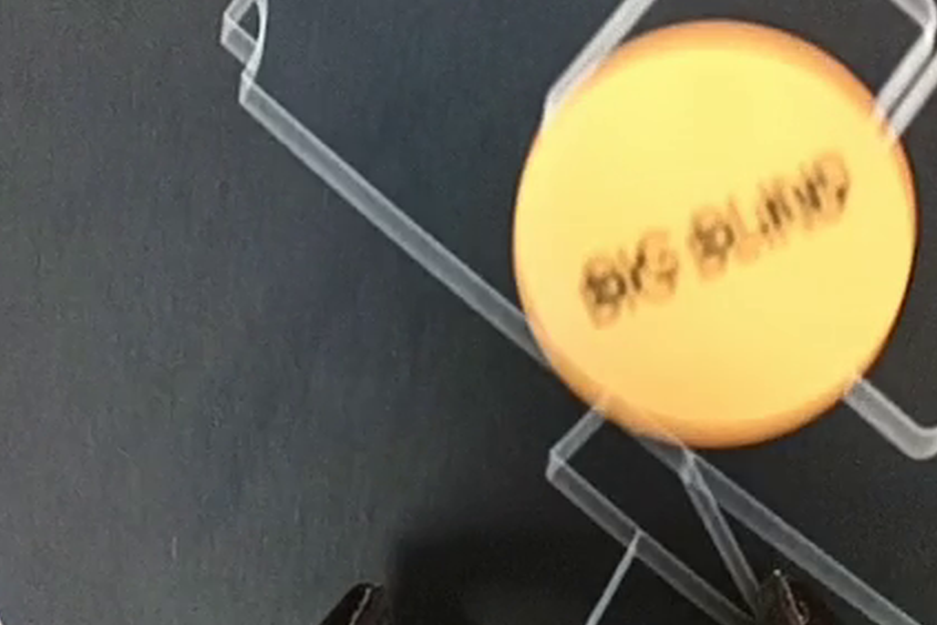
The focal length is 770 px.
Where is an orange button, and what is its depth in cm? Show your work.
Position in the image: (716, 218)
Endpoints: (570, 381), (865, 87)
Apparent span = sqrt((865 - 570)^2 + (381 - 87)^2) = 416 px
Real span: about 5.2 cm
Depth = focal length * real span / apparent span = 770 * 5.2 / 416 = 9.6 cm
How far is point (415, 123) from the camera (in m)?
0.096
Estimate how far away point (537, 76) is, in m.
0.095
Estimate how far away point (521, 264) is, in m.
0.091
